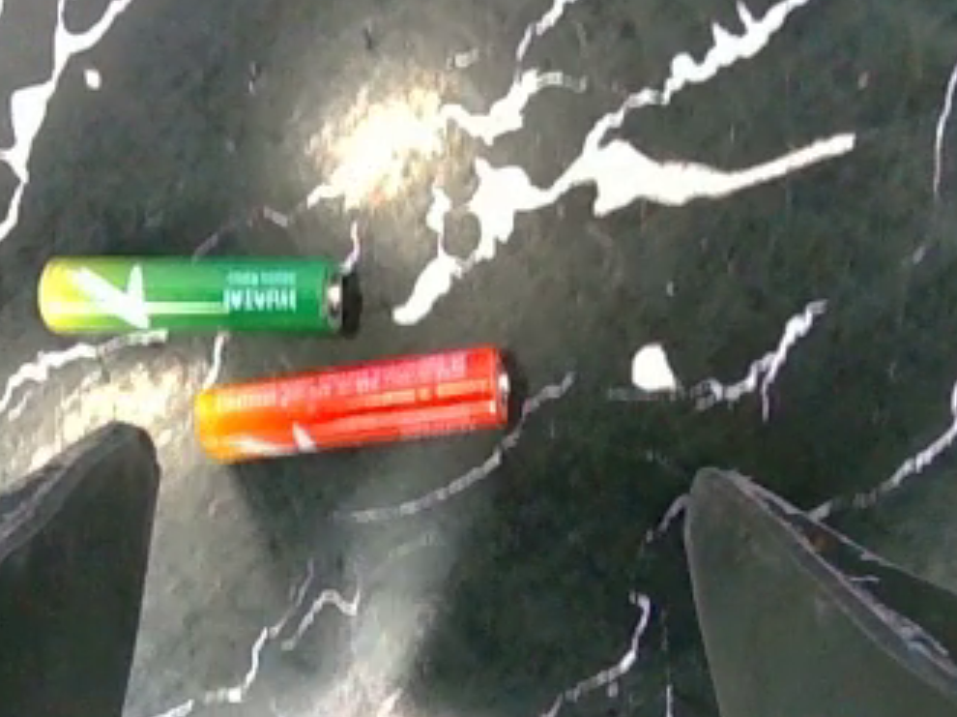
### What is the maximum extent of the red-orange battery at (436, 393)? Roughly is fine.
0.04 metres.

### what is distance of the red-orange battery at (436, 393) to the camera
Roughly is fine.
0.15 metres.

### Estimate the distance between the camera and the green battery at (88, 291). Roughly is fine.
0.16 metres.

### What's the grasp width for the red-orange battery at (436, 393)? Roughly is fine.
0.01 metres.

